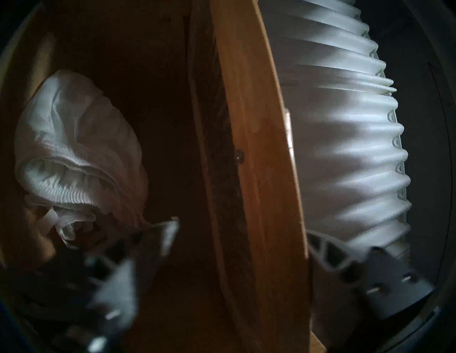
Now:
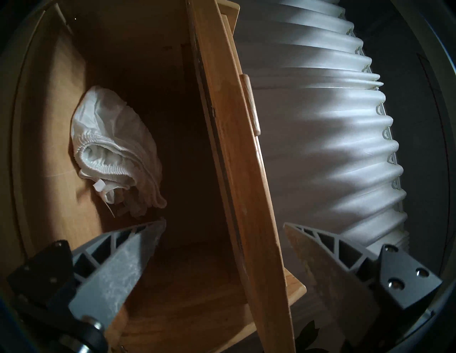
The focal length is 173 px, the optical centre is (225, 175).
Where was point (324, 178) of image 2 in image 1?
[332, 184]
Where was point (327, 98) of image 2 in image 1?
[340, 101]
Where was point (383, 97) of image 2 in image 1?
[396, 104]
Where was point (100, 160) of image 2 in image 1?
[54, 179]
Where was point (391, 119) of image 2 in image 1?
[402, 127]
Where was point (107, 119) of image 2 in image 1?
[68, 117]
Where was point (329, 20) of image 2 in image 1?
[345, 20]
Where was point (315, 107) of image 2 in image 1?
[327, 109]
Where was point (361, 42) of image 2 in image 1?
[376, 45]
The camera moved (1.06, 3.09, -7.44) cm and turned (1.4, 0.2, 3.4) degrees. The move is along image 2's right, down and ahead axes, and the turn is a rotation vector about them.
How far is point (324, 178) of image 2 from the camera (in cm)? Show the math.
Match in image 1: (332, 184)
Lens distortion: too large to triangulate
Estimated depth ≈ 122.7 cm
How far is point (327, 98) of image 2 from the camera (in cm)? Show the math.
Match in image 1: (340, 101)
Lens distortion: too large to triangulate
Estimated depth ≈ 123.2 cm
